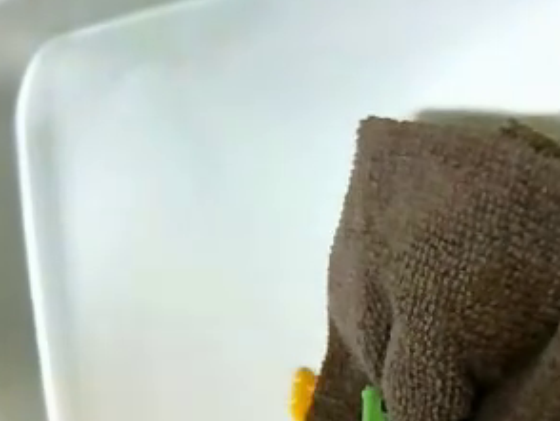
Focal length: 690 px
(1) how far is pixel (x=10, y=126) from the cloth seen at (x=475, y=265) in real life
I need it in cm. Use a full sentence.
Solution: Pixel (x=10, y=126) lies at a distance from the cloth seen at (x=475, y=265) of about 18.4 centimeters.
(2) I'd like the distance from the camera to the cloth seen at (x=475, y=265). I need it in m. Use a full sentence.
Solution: Measured from the camera, the cloth seen at (x=475, y=265) is 0.121 meters away.
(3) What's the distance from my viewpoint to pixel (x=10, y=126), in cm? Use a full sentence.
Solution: The camera sees pixel (x=10, y=126) at a depth of 24.1 centimeters.
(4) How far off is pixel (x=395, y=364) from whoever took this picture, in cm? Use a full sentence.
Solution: Measured from the camera, pixel (x=395, y=364) is 12.2 centimeters away.
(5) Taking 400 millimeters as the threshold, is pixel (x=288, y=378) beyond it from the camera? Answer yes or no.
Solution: no
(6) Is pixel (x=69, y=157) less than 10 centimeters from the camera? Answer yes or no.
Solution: no
